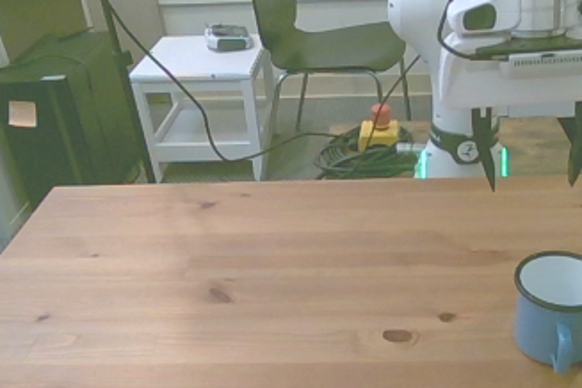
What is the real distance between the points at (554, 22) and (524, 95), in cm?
8.2
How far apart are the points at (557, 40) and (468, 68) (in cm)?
8.9
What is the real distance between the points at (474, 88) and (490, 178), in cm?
10.6
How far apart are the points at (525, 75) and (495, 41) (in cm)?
5.1
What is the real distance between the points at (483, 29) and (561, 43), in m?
0.080
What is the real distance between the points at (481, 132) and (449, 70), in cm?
8.0
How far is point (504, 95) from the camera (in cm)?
71.2
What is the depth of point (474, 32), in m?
0.671
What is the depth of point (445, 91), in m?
0.711
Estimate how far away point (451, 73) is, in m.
0.702
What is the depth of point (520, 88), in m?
0.708
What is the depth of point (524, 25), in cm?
65.8
